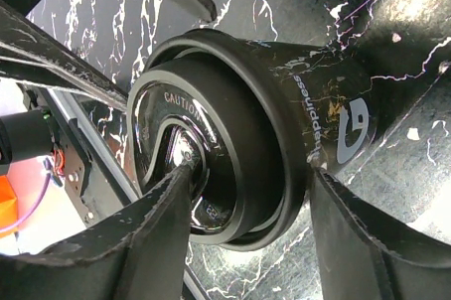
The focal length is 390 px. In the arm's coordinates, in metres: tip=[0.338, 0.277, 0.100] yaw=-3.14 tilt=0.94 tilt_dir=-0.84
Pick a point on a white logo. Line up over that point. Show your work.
White logo: pixel (346, 152)
Spot straight below the gripper: (251, 175)
Error right in the picture ~ 0.015 m
Error up in the picture ~ 0.002 m
Picture right, in the arm's axes = (cos(yaw), sin(yaw)) = (cos(-3.14), sin(-3.14)) = (-1.000, -0.002)
Picture up, in the arm's axes = (-sin(yaw), cos(yaw)) = (0.002, -1.000)
Move = error right * picture right + error up * picture up = 0.015 * (-1.000, -0.002) + 0.002 * (0.002, -1.000) = (-0.015, -0.002) m
New position = tip + move = (0.338, 0.277) + (-0.015, -0.002) = (0.323, 0.275) m
Distance to move = sqrt((-0.015)**2 + (-0.002)**2) = 0.015 m
Lined up before the move (within 0.02 m)? 0.015 < 0.02, so yes
